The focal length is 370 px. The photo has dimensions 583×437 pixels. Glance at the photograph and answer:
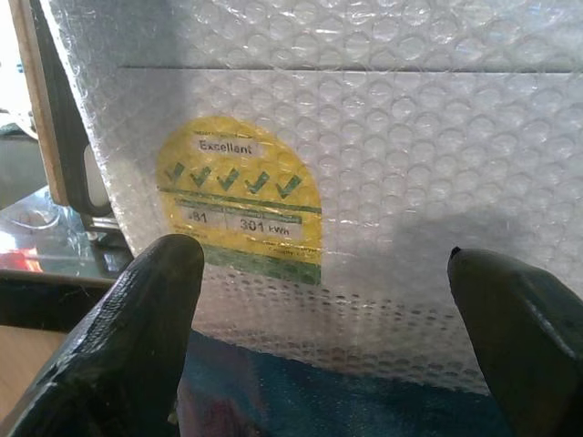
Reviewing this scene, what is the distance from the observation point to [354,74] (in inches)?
4.81

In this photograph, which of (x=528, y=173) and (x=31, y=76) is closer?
(x=528, y=173)

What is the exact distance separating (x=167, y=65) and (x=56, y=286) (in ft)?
1.263

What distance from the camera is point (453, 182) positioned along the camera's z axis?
0.133m

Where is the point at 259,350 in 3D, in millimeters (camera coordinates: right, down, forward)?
(-24, 83, 238)

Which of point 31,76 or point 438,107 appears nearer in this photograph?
point 438,107

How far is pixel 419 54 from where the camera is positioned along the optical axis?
11.6 cm

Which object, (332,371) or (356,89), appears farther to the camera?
(332,371)

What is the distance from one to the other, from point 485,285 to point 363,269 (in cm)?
8.3

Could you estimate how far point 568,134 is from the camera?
0.387 ft

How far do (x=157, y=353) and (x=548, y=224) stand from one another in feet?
0.444

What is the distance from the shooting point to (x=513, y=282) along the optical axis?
0.074 meters

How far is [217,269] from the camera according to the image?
0.199 m

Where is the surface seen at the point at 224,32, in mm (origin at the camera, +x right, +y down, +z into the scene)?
(-25, -64, 126)

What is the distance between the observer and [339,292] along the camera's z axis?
7.17 inches

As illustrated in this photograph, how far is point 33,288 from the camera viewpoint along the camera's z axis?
43.0 cm

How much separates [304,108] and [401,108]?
0.033 m

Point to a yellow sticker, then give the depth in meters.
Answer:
(242,199), 0.168 meters
